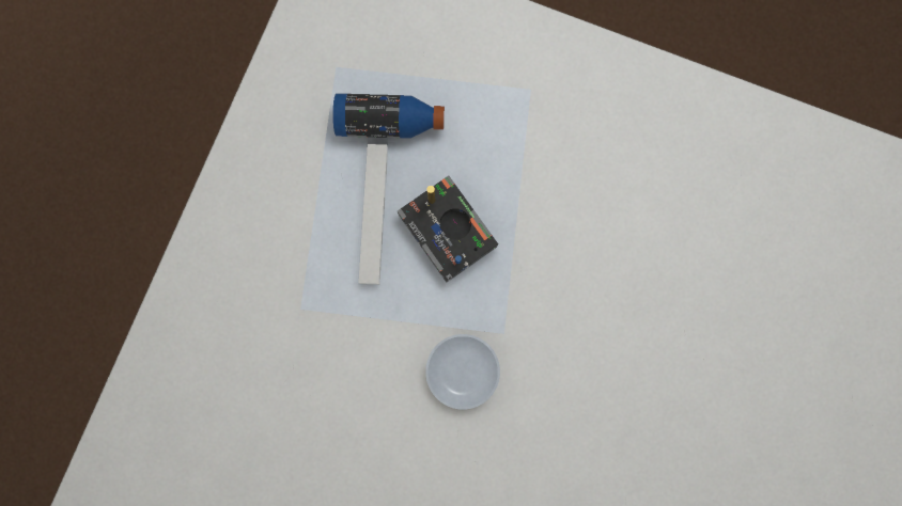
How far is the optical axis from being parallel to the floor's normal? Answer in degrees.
7

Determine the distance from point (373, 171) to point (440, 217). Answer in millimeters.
107

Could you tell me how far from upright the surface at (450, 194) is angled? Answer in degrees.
90

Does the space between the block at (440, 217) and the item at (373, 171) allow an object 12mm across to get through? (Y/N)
Y.

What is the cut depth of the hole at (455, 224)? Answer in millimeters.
17

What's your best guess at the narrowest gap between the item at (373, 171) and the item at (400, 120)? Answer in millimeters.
9

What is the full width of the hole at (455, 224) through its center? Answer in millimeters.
40

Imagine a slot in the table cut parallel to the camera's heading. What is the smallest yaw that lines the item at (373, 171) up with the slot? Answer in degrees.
1

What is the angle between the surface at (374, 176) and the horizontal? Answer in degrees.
0

